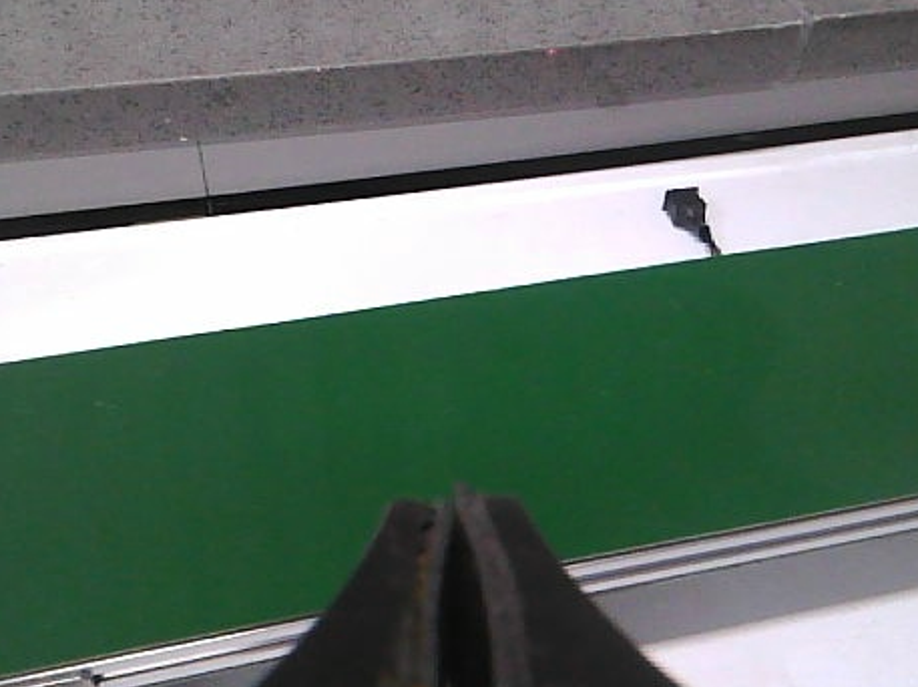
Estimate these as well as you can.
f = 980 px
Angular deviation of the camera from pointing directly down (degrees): 46 deg
